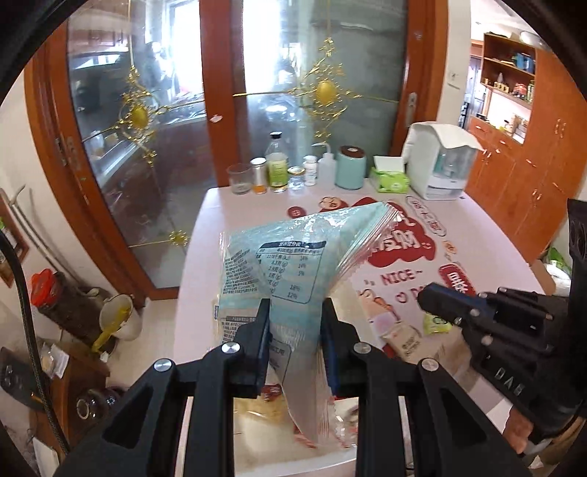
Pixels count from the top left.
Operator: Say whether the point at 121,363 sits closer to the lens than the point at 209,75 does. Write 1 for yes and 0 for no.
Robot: 0
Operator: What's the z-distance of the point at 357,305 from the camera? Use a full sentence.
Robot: The camera is separated from the point at 357,305 by 14 inches.
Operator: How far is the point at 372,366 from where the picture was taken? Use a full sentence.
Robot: In this image, the depth of the point at 372,366 is roughly 3 inches.
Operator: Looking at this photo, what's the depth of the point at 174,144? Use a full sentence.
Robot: The camera sees the point at 174,144 at a depth of 26 inches.
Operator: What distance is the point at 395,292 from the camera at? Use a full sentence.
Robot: The estimated depth of the point at 395,292 from the camera is 18 inches.
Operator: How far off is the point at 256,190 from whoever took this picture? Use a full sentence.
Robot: The distance between the camera and the point at 256,190 comes out to 28 inches.
